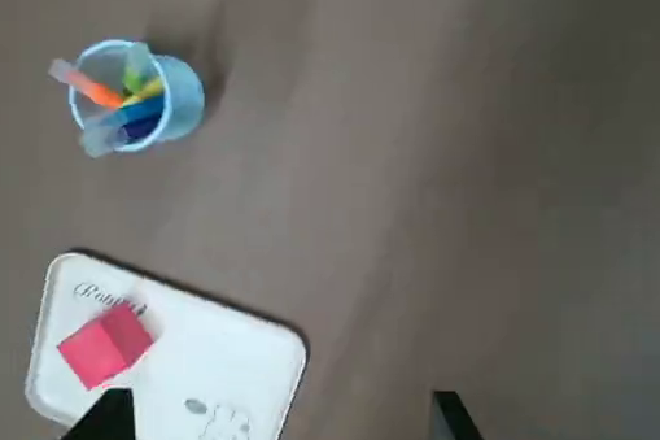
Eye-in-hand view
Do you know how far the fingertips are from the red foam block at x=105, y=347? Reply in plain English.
Right now, the red foam block at x=105, y=347 is 416 mm from the gripper tips.
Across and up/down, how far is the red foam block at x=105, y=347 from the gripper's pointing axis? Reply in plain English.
The in-plane displacement from the gripper axis to the red foam block at x=105, y=347 amounts to 209 mm left and 108 mm down.
